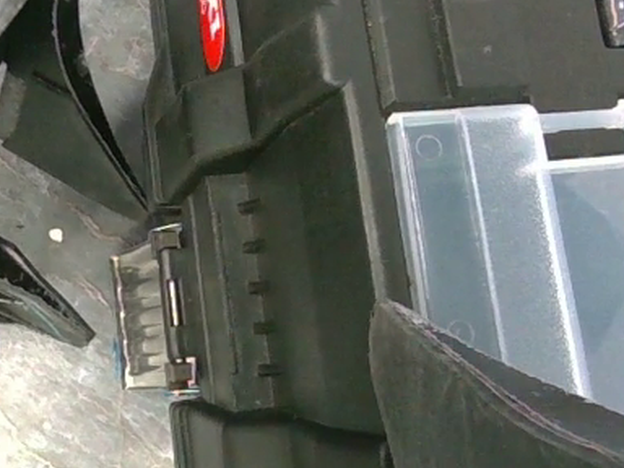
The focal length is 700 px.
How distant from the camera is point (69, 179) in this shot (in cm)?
28.9

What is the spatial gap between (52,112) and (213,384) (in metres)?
0.123

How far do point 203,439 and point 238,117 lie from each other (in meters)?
0.097

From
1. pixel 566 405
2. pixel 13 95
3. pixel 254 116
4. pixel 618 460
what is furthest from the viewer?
pixel 13 95

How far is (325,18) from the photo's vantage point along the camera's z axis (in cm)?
16.5

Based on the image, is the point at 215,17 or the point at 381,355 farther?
the point at 215,17

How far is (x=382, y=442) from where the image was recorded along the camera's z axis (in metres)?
0.154

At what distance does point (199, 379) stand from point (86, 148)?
105 millimetres

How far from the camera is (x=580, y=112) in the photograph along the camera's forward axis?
181 millimetres

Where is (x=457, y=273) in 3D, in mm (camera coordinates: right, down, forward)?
(31, 9, 164)

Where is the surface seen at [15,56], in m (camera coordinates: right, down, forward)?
(-0.107, -0.065, 0.240)

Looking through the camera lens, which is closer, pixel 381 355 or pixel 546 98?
pixel 381 355

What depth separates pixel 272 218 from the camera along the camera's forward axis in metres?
0.200

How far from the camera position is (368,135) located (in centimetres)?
16.5

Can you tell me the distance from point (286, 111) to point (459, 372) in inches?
3.50

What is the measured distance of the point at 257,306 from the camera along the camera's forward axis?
213 millimetres

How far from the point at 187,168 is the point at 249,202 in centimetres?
2.1

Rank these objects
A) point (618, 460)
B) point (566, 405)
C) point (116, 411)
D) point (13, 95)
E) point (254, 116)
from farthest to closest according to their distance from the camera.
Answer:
point (116, 411) → point (13, 95) → point (254, 116) → point (566, 405) → point (618, 460)

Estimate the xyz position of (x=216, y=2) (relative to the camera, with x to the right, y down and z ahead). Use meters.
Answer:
(-0.030, -0.072, 0.218)

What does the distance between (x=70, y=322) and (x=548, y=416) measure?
0.684 ft

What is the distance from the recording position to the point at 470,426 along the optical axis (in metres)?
0.102

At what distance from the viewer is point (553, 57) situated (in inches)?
7.13

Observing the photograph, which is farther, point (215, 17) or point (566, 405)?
point (215, 17)
